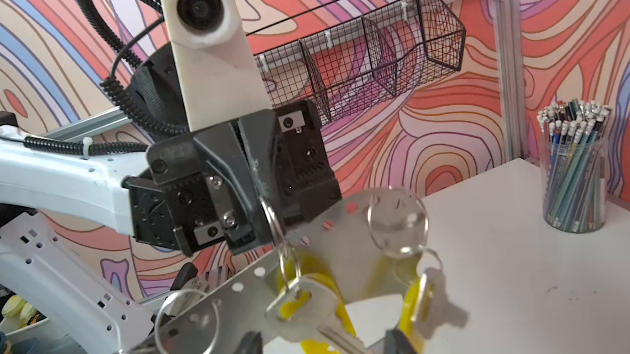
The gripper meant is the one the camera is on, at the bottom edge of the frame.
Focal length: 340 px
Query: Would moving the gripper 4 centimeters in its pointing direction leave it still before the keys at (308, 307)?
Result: No
